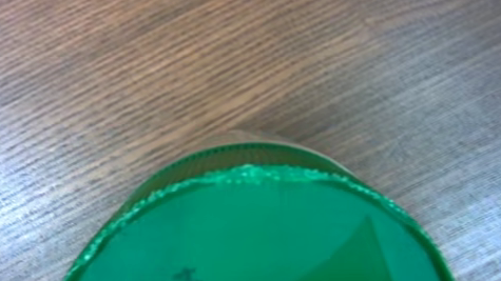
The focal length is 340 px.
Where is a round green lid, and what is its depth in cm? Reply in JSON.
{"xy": [256, 266], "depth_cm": 6.3}
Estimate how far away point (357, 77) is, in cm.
15.7
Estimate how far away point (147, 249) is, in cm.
6.3
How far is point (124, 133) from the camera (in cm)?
15.0
